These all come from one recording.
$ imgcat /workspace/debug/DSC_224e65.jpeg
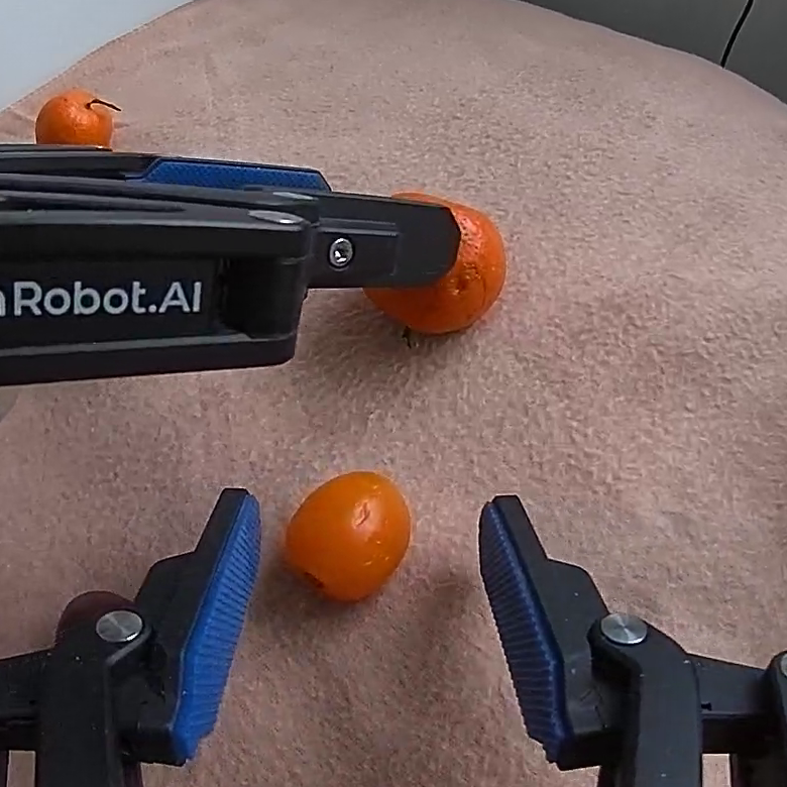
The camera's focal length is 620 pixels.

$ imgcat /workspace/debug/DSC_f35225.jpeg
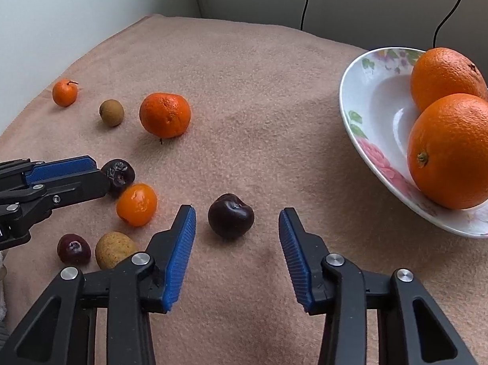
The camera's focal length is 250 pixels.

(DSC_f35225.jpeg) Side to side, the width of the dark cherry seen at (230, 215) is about 2.5 cm.
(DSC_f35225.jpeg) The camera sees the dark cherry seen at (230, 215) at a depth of 12.7 cm.
